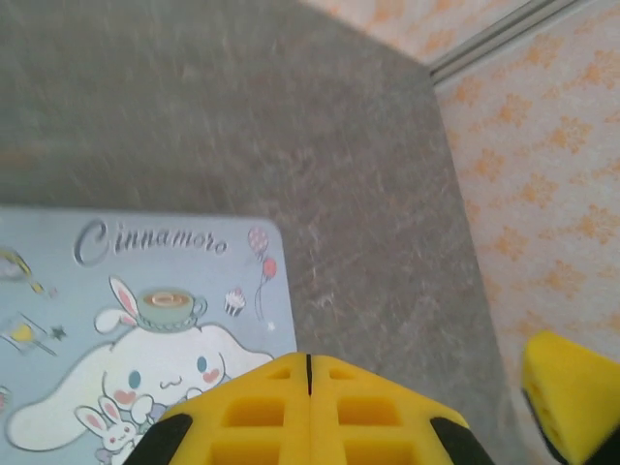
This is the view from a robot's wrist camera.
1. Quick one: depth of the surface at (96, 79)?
That's 28.0 centimetres.
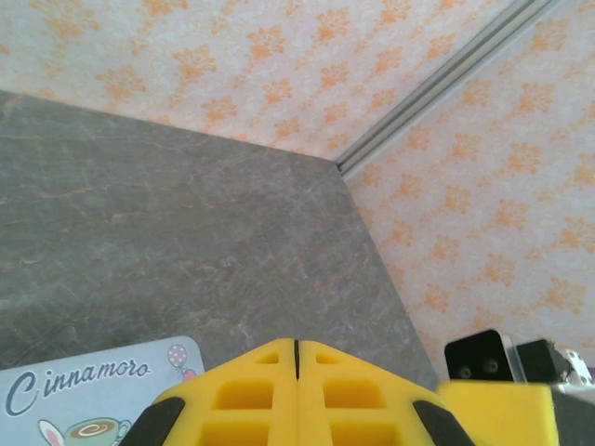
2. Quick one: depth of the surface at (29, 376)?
That's 21.7 centimetres.
